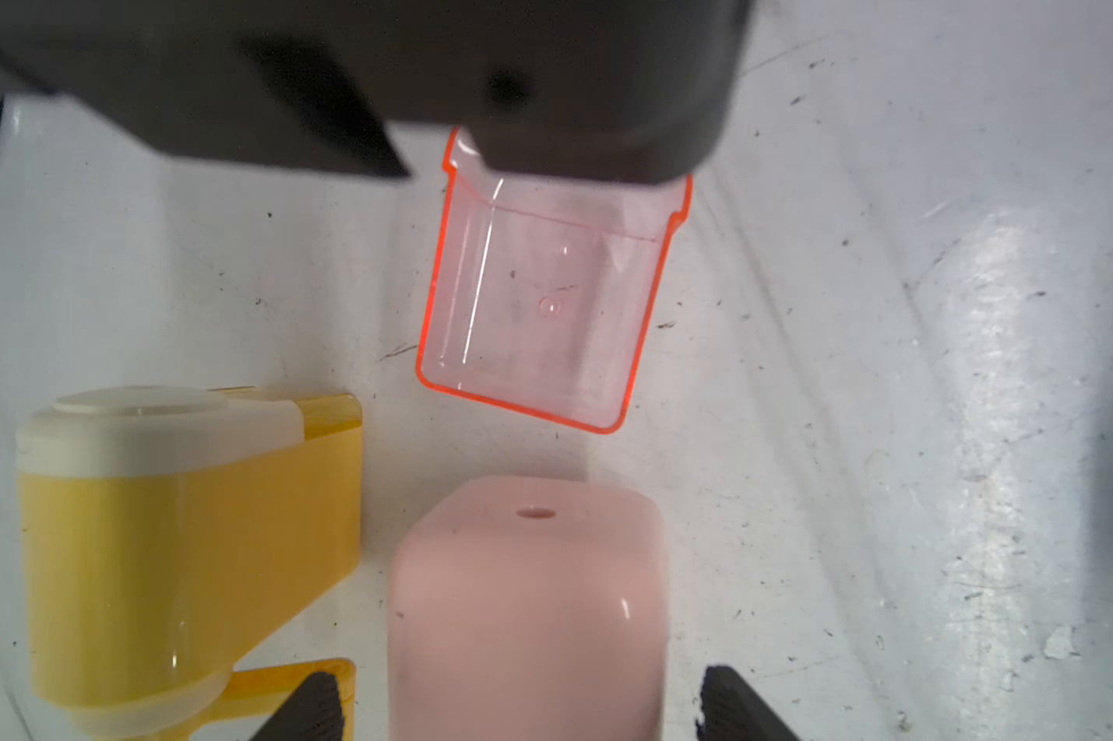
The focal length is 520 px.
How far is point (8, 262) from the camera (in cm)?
20.5
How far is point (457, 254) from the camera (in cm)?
16.2
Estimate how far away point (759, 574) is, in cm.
15.1
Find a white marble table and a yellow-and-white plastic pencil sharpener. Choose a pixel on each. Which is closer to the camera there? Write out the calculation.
White marble table: pixel (939, 409), depth ≈ 13.8 cm
Yellow-and-white plastic pencil sharpener: pixel (178, 540), depth ≈ 11.6 cm
Compare the depths: 11.6 < 13.8
Closer: yellow-and-white plastic pencil sharpener
